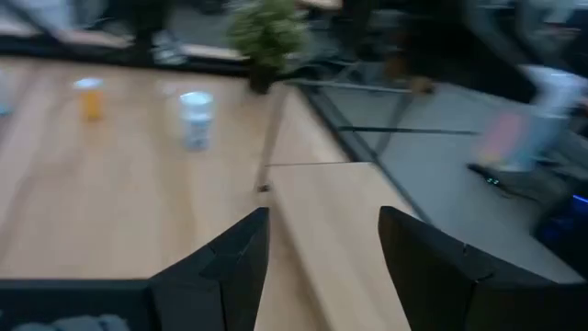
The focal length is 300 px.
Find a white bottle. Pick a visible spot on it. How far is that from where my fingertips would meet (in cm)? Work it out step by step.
Where the fingertips would meet: pixel (324, 217), depth ≈ 10.9 cm
White bottle: pixel (197, 100), depth ≈ 45.0 cm
Ahead = object depth - fingertip depth = 45.0 - 10.9 = 34.1 cm
Right of the fingertips ≈ -16.0 cm
Down from the fingertips ≈ -11.9 cm
Distance = √(ahead² + right² + down²) = √(34.1² + (-16.0)² + (-11.9)²) = 39.5 cm
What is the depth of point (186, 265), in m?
0.063
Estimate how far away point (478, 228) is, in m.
1.917
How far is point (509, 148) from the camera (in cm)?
18.4
